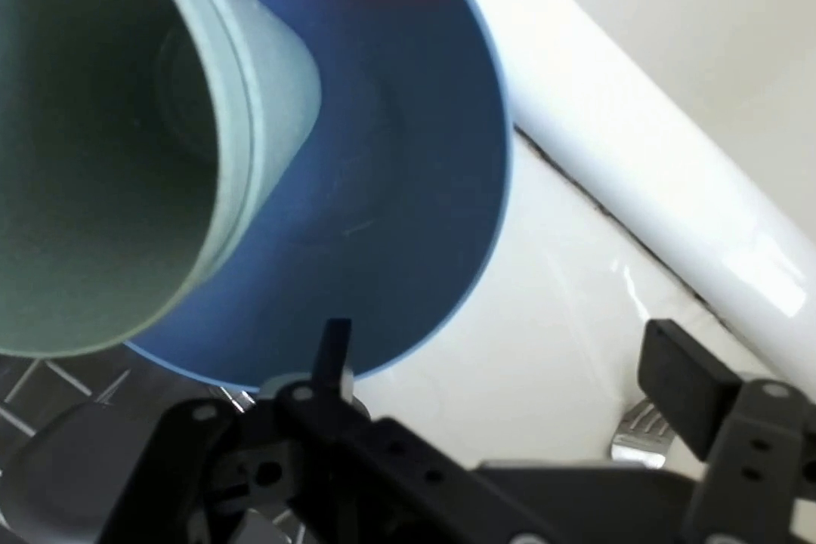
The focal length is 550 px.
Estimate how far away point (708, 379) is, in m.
0.128
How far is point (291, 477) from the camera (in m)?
0.116
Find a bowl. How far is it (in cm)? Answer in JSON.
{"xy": [406, 227], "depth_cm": 22.4}
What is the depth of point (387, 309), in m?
0.210
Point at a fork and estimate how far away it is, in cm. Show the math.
Position in the image: (644, 430)
Edge pixels: (619, 425), (670, 446)
Apparent size = √((670 - 619)² + (446 - 425)²) = 55 px
True size ≈ 2.6 cm
Depth = focal length × true size / apparent size = 550 × 2.6 / 55 = 26.0 cm
